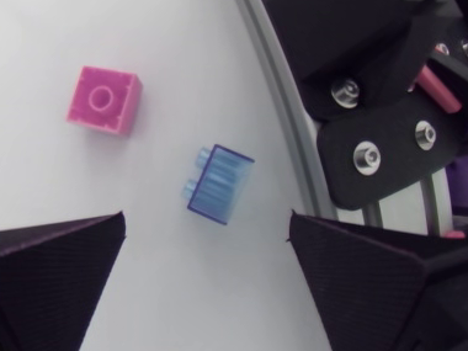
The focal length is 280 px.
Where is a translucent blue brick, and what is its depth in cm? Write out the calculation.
Location: (218, 181)
Opposite edges: (201, 214), (230, 150)
Size in the image = sqrt((230 - 201)**2 + (214 - 150)**2) = 70 px
Physical size ~ 3.1 cm
Distance from the camera = focal length * physical size / size in the image = 280 * 3.1 / 70 = 12.4 cm
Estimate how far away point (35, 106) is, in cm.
15.6
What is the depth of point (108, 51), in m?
0.160
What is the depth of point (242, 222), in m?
0.148
